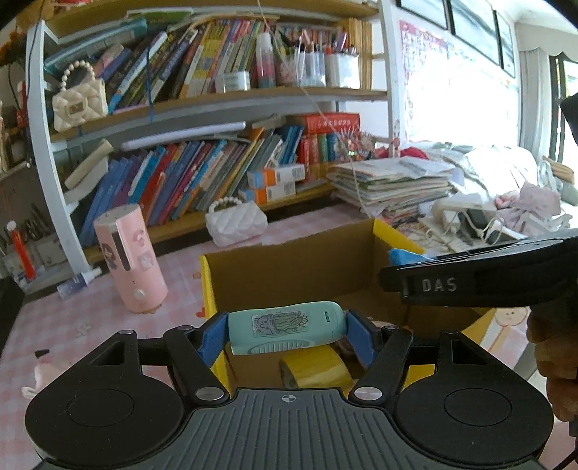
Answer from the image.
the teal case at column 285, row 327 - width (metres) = 0.02
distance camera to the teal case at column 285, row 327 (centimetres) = 13
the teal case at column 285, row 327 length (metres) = 0.06
